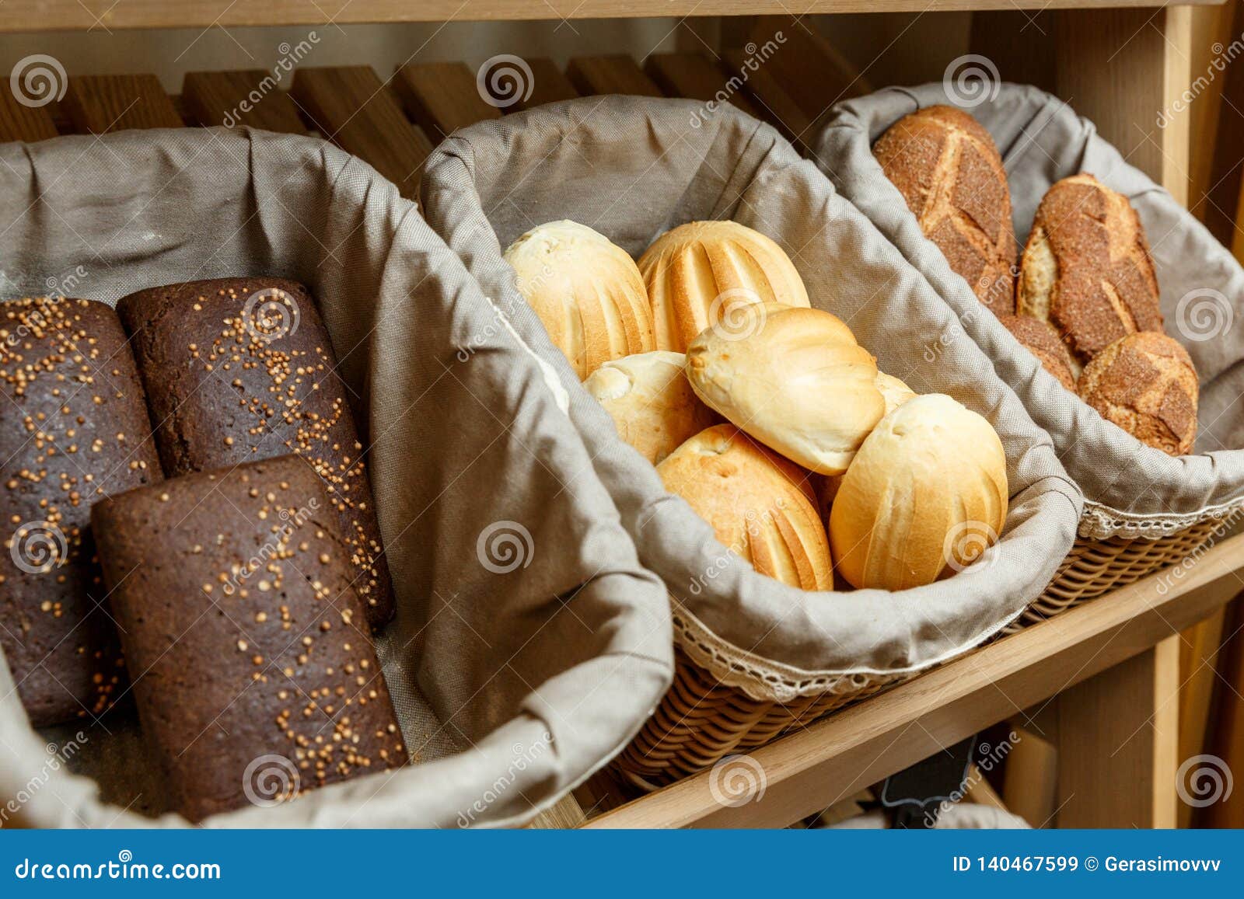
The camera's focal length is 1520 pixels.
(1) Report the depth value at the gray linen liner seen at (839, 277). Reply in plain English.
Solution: Around 0.989 meters.
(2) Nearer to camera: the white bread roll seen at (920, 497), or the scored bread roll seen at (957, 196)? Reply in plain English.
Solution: The white bread roll is the nearer one.
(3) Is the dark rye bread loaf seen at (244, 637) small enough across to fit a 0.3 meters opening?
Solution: yep
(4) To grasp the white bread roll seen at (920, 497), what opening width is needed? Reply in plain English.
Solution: Best guess: 0.087 meters.
